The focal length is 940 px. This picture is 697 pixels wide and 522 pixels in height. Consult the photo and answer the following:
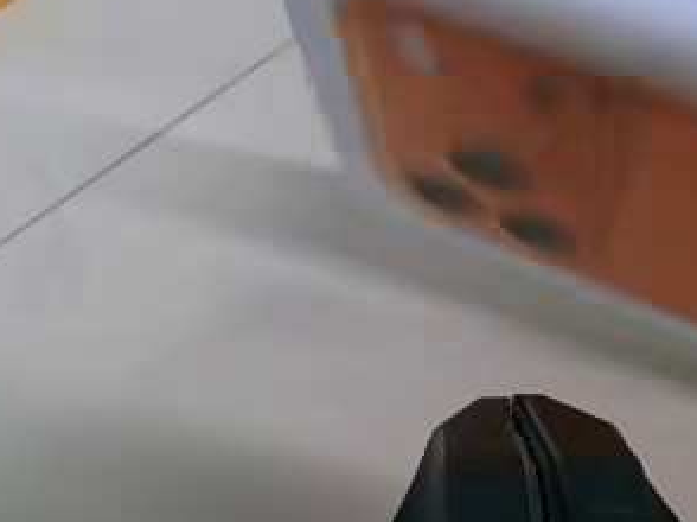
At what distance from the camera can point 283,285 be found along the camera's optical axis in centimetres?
22.0

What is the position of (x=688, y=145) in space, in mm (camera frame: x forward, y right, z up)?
(122, 45, 15)

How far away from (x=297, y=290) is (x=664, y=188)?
0.346ft

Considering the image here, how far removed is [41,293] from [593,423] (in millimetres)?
172

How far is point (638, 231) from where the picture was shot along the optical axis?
143 millimetres

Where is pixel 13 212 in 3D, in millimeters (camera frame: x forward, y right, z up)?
(251, -86, 12)

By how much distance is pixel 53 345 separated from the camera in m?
0.214

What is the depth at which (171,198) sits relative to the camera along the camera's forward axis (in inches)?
9.84

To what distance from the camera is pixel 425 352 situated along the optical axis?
200 mm

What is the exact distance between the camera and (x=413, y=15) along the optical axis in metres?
0.132

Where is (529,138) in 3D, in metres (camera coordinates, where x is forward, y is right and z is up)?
(0.139, 0.027, 0.018)

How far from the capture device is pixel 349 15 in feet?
0.458

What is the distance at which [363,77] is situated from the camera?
15.0cm

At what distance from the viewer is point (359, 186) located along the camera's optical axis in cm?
17.6
